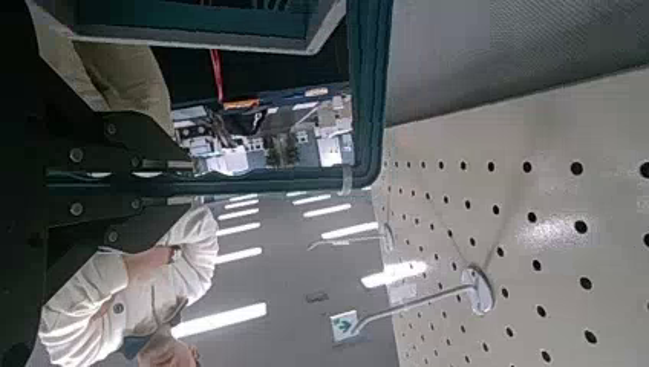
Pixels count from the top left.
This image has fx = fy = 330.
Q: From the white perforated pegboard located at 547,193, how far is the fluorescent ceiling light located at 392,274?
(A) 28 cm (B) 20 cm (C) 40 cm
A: (A)
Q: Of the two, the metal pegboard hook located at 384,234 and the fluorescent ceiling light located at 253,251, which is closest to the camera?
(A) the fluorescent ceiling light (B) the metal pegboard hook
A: (B)
